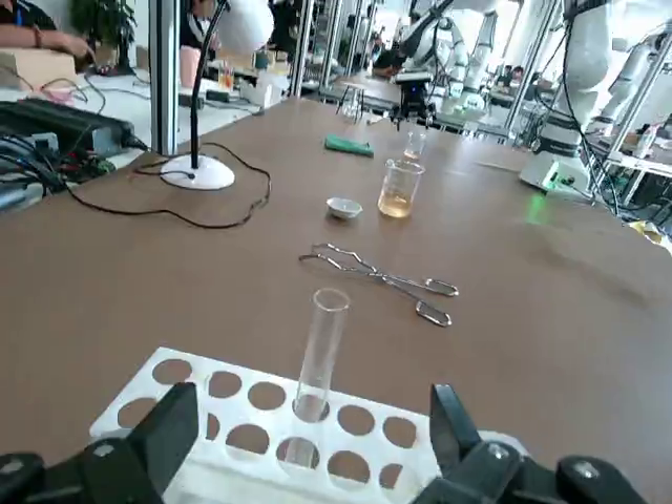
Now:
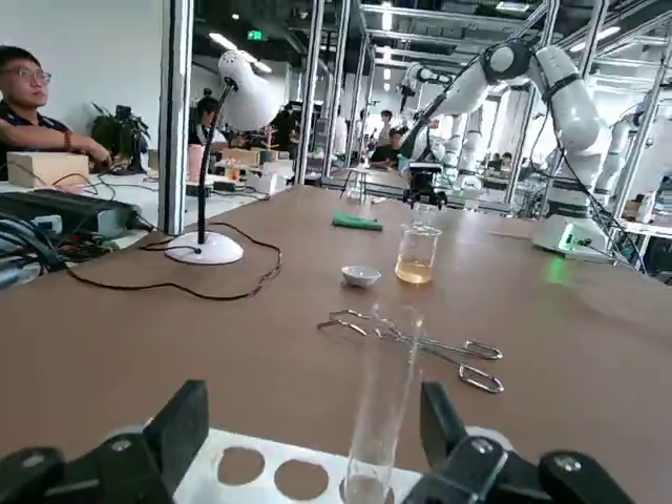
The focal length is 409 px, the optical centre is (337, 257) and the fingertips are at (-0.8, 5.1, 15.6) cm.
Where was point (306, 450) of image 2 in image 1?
[273, 376]
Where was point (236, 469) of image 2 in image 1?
[221, 386]
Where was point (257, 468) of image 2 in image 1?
[237, 386]
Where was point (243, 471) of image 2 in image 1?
[226, 388]
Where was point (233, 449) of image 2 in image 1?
[219, 372]
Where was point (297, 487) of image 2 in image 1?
[264, 401]
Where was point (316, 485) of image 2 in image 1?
[278, 400]
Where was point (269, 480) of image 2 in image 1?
[244, 395]
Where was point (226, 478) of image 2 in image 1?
[214, 392]
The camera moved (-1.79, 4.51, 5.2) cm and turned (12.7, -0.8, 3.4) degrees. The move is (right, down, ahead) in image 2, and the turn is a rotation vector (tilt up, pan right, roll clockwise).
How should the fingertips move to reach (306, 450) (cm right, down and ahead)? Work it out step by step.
Match in image 1: (273, 376)
Lens distortion: small, but there's too little parallax to triangulate reliably
Estimated depth: about 19.1 cm
Right of the camera = (x - centre x) * depth / focal length = (306 - 337) * 19.1 / 409 = -1.4 cm
Down from the camera = (y - centre y) * depth / focal length = (450 - 257) * 19.1 / 409 = 9.0 cm
From the fingertips = (right, down, depth) - fingertips = (-1.4, 9.0, 19.1) - (-0.8, 5.1, 15.6) = (-0.6, 3.9, 3.5) cm
Between the fingers? no
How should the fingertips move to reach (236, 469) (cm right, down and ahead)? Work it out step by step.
Match in image 1: (221, 386)
Lens distortion: small
With the camera's turn undone = (221, 386) rotated by (-12.7, 0.8, -3.4) degrees = (227, 502)
Shift in y = 502 - 469 = 33 px
Pixels from centre = 502 - 257 = 245 px
Depth = (focal length * move down - pixels from centre * move ahead) / shift = (409 * 4.51 - 245 * 5.2) / 33 = (1844.59 - 1274) / 33 = 570.59 / 33 = 17.3 cm
Right of the camera = (x - centre x) * depth / focal length = (236 - 337) * 17.3 / 409 = -4.3 cm
Down from the camera = (y - centre y) * depth / focal length = (469 - 257) * 17.3 / 409 = 9.0 cm
From the fingertips = (right, down, depth) - fingertips = (-4.3, 9.0, 17.3) - (-0.8, 5.1, 15.6) = (-3.5, 3.9, 1.7) cm
Between the fingers? no
